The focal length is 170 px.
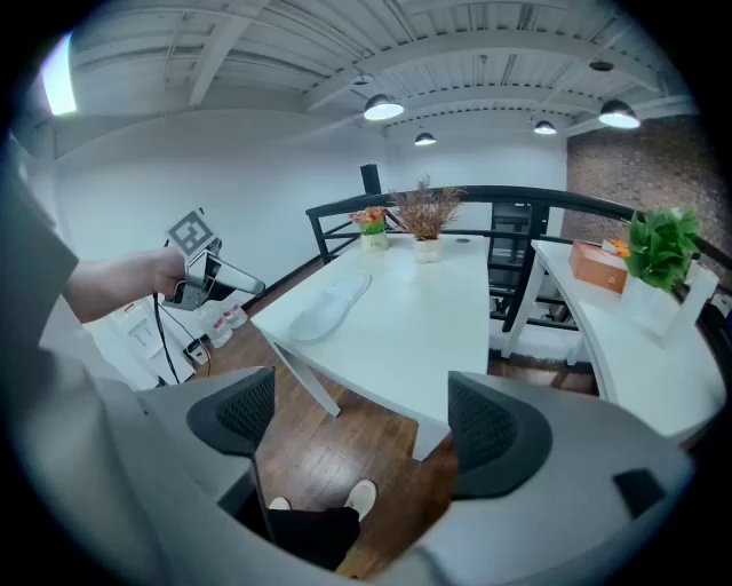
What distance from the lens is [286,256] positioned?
8.759 feet

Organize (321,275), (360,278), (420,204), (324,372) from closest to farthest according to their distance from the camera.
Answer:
(324,372) < (420,204) < (360,278) < (321,275)

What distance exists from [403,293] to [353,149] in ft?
15.34

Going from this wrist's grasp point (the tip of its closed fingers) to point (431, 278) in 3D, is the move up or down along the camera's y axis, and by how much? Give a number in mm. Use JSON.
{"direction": "up", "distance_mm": 85}

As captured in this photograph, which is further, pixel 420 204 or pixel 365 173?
pixel 365 173

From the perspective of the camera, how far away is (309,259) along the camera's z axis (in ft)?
10.12

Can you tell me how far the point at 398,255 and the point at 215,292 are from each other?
2.018 feet

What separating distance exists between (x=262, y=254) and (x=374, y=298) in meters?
2.44

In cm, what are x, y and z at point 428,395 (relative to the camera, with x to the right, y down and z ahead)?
(9.9, 16.1, 22.8)

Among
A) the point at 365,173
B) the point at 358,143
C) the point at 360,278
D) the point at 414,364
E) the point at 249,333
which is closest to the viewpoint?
the point at 414,364

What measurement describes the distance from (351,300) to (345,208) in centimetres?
87.2

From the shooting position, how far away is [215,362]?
1392mm

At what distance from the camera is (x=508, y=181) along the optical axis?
12.075 feet

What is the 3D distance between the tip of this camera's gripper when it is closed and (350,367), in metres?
0.21

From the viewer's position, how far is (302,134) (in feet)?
7.76

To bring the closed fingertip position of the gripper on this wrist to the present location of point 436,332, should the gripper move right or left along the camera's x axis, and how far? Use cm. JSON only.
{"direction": "right", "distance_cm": 15.5}

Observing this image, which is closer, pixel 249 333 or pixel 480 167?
pixel 249 333

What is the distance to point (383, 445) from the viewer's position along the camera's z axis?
705 mm

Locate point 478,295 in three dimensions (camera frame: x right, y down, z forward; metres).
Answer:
(0.292, 0.017, 0.388)

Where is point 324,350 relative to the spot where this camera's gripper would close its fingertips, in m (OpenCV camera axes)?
(-0.075, 0.076, 0.239)

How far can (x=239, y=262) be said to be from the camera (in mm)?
2032

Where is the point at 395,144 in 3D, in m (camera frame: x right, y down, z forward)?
(1.046, -4.719, 4.614)

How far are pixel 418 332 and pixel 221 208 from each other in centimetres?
258.4

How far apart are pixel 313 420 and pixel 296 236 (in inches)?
105.71

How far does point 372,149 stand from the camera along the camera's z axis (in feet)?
13.76

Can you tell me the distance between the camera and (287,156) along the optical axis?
2.28 m

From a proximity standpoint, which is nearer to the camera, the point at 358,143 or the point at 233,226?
the point at 233,226
